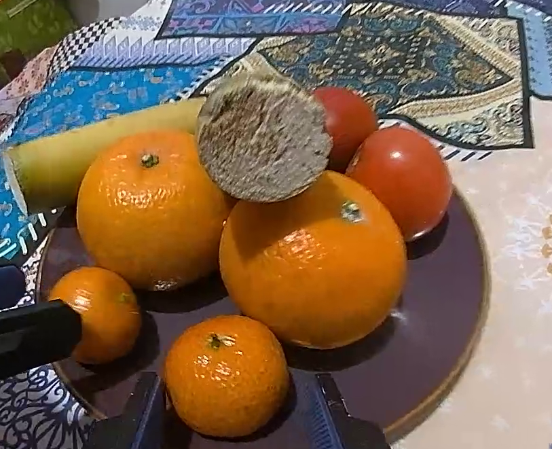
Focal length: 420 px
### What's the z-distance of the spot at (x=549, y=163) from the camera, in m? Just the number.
0.199

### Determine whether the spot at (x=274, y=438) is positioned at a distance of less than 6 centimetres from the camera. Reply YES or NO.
NO

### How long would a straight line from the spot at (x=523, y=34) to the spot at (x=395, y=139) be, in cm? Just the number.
25.5

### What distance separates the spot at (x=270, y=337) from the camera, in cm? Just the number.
12.1

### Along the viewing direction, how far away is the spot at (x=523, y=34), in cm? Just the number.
29.4

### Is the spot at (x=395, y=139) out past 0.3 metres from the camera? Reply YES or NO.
NO

